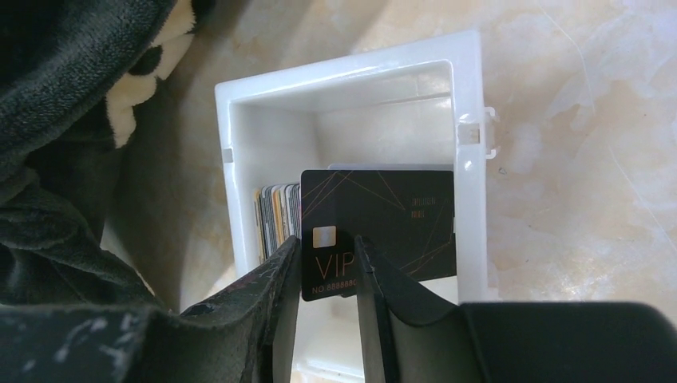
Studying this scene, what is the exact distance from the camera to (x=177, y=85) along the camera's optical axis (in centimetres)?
28.6

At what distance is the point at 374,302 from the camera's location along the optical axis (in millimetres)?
84

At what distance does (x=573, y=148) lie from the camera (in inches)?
6.62

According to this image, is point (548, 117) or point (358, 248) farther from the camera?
point (548, 117)

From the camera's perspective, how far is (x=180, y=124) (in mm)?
291

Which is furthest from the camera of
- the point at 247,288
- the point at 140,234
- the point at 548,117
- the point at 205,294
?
the point at 140,234

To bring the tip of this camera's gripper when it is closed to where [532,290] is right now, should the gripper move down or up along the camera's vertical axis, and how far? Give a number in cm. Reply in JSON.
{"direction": "down", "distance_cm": 3.2}

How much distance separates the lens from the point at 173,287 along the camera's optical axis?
32.5 centimetres

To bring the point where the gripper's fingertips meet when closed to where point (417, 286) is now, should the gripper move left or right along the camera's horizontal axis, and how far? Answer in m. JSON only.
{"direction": "right", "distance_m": 0.024}

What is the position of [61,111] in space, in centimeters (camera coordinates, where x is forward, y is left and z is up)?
(15.0, 12.2, 3.6)

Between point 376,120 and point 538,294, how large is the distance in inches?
5.25

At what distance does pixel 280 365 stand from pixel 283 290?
1.9 centimetres

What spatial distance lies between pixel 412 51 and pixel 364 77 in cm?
2.2

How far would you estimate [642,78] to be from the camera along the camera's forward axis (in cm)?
15.3

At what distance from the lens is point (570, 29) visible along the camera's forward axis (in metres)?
0.16

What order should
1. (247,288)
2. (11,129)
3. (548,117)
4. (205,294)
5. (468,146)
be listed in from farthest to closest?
(205,294)
(548,117)
(11,129)
(468,146)
(247,288)

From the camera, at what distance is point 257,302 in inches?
3.06

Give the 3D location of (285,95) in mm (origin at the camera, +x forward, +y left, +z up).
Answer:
(157, 24, 45)

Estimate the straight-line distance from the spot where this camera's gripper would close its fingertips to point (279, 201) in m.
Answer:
0.04

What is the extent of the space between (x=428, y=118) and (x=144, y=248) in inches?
11.70

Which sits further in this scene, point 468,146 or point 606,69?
point 606,69

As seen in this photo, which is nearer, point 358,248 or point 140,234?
point 358,248

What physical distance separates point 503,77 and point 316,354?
189 mm

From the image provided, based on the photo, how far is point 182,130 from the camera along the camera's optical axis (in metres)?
0.29

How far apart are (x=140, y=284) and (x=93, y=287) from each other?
0.03 m

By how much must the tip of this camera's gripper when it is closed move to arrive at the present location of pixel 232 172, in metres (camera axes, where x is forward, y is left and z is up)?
(0.021, 0.048, 0.031)

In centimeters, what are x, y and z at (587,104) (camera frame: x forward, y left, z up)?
(16.3, -11.9, 4.3)
